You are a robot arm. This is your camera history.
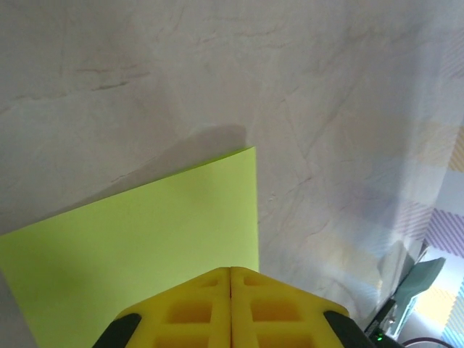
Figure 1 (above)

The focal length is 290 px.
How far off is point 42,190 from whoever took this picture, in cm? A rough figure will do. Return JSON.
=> {"estimate_cm": 7}
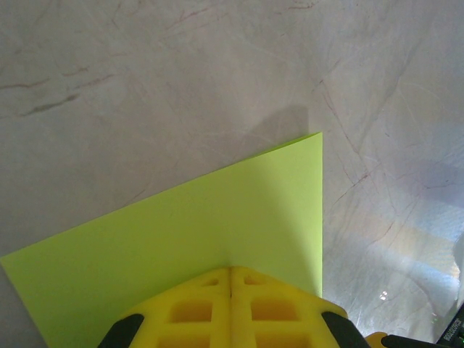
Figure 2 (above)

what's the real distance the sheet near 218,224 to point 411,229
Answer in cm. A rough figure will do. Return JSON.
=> {"estimate_cm": 17}
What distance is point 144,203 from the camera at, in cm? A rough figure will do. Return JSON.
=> {"estimate_cm": 7}
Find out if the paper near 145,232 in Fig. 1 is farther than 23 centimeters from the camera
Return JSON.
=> {"estimate": false}
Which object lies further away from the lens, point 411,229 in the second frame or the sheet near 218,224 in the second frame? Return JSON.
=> {"estimate": "point 411,229 in the second frame"}
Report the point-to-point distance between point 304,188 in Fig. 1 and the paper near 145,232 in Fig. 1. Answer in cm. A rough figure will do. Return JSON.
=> {"estimate_cm": 10}
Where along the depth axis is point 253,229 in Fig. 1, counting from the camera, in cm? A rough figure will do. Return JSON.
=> {"estimate_cm": 15}
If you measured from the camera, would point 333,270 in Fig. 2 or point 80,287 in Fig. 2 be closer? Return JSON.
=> {"estimate": "point 80,287 in Fig. 2"}
